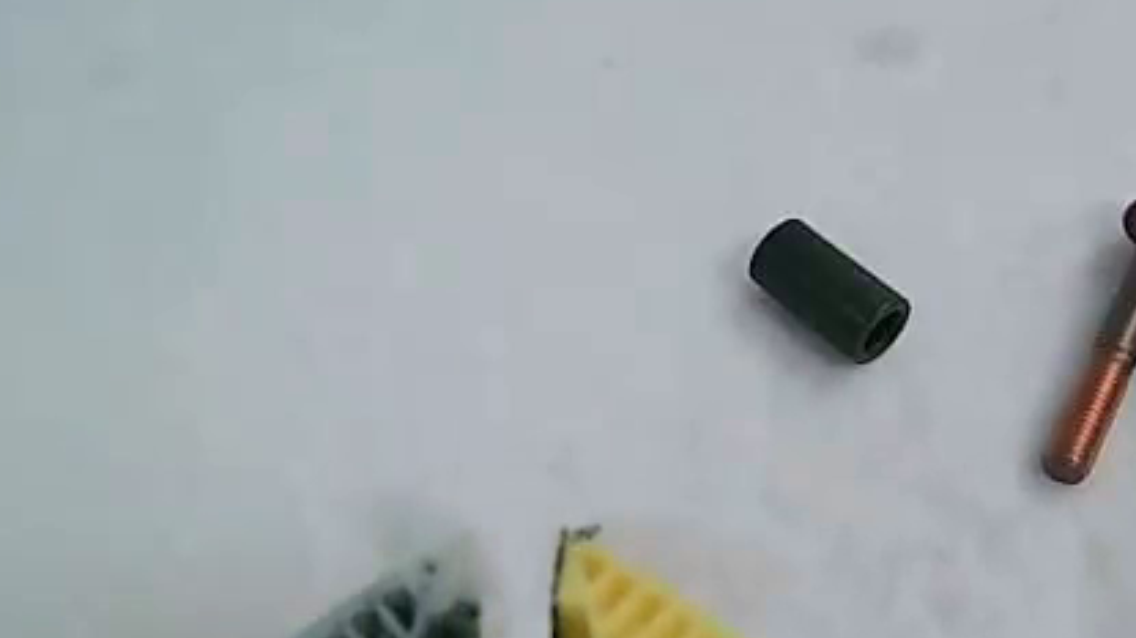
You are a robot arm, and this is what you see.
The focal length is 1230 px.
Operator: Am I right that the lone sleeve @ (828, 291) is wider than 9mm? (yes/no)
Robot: Yes
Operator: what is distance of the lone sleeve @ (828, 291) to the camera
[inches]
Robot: 11.1
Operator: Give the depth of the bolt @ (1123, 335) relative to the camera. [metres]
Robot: 0.269
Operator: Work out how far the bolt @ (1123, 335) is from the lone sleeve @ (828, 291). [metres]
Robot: 0.063
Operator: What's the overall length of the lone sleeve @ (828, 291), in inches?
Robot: 1.5
